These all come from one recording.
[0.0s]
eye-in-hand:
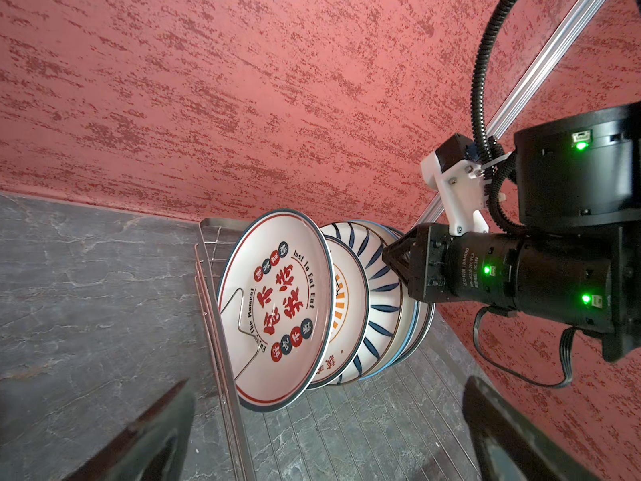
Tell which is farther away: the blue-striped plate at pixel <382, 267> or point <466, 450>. point <466, 450>
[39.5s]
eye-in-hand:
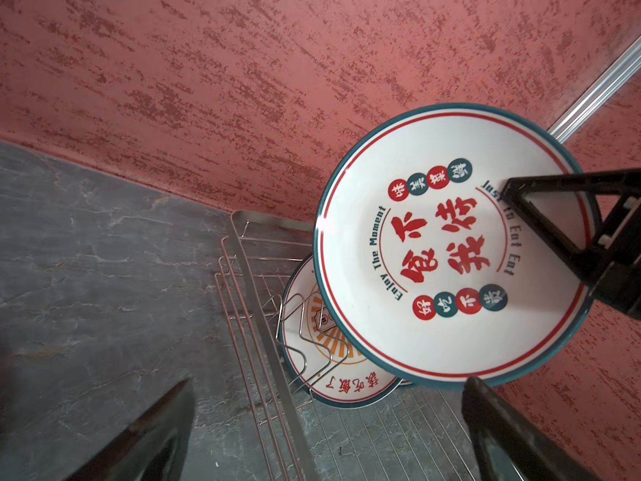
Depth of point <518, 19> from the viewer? about 44.2 cm
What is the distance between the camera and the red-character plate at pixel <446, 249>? about 21.3 cm
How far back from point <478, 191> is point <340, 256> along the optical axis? about 3.7 cm
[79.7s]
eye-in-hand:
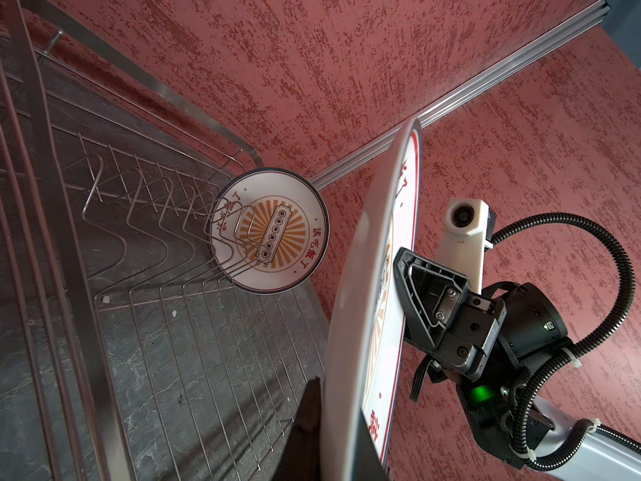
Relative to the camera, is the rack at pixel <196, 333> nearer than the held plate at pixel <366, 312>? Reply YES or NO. NO
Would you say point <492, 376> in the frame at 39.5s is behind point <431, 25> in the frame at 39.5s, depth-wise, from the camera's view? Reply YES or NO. NO
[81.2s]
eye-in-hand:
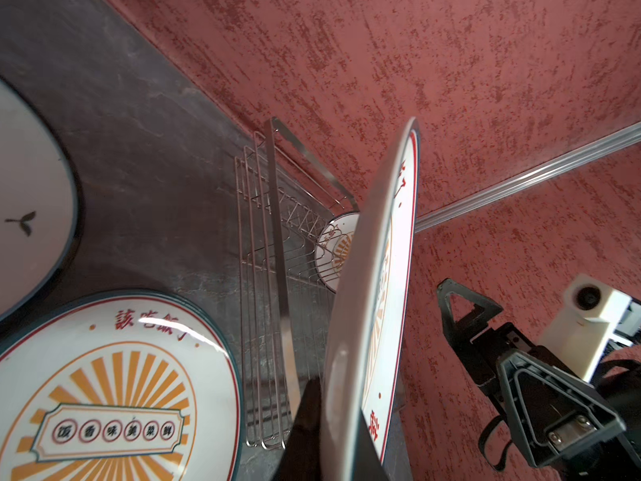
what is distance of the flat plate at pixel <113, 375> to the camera about 21.3 cm
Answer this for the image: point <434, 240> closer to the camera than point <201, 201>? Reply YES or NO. NO
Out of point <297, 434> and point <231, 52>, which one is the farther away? point <231, 52>
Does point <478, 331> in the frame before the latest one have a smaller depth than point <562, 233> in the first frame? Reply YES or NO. NO
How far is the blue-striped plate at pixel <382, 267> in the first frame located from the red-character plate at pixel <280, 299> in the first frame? about 13.1 cm
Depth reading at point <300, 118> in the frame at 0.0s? about 49.3 cm
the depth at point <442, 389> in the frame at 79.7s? about 66.9 cm
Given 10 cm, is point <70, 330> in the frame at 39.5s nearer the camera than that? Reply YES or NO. NO
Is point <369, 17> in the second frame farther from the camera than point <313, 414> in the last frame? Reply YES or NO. YES
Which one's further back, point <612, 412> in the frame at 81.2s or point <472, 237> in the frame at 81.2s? point <472, 237> in the frame at 81.2s
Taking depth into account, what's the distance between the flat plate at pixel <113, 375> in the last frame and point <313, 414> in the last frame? about 21.5 cm
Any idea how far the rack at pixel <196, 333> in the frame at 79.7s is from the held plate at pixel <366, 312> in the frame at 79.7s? about 32.1 cm
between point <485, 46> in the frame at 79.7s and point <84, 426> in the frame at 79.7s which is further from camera point <485, 46> in the frame at 79.7s
